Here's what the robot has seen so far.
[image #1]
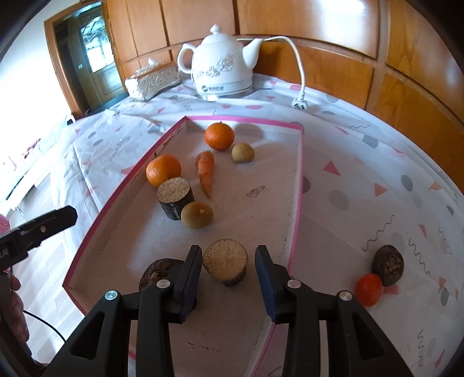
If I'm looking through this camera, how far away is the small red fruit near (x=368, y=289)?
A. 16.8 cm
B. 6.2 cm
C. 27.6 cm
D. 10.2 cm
D
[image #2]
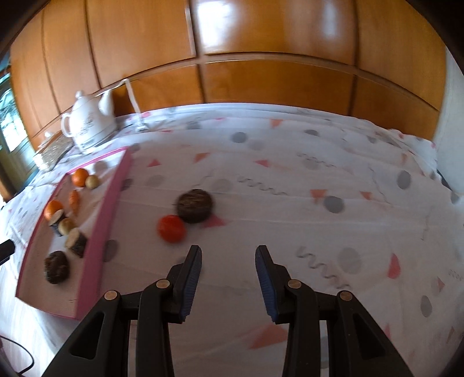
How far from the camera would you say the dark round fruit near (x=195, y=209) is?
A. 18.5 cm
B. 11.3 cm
A
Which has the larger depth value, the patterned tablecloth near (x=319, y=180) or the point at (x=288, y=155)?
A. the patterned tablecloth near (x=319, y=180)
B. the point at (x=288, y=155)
B
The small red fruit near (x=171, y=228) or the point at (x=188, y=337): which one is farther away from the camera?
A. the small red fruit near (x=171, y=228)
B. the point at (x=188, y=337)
A
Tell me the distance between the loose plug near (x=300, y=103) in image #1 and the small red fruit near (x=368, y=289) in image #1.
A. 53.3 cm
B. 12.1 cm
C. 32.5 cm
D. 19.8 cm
C
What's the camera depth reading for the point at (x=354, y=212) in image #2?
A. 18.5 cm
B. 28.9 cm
A
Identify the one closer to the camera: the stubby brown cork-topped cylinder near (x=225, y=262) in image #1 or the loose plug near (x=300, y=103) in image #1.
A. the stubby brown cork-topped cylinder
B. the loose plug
A
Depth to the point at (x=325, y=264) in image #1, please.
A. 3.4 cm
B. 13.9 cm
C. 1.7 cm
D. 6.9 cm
B
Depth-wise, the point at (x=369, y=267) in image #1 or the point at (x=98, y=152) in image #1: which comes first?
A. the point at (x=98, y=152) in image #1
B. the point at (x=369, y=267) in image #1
B
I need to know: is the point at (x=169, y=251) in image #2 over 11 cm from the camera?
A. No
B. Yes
B
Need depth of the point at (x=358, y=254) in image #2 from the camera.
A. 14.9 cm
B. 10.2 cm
A
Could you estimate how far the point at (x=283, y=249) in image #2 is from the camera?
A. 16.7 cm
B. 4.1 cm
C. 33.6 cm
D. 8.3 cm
A
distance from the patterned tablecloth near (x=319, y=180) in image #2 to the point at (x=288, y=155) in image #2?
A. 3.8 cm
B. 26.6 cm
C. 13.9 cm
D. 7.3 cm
D
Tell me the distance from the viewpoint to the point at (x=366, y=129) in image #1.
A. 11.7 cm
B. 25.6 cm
B
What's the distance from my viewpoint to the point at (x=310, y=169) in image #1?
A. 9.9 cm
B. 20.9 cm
B
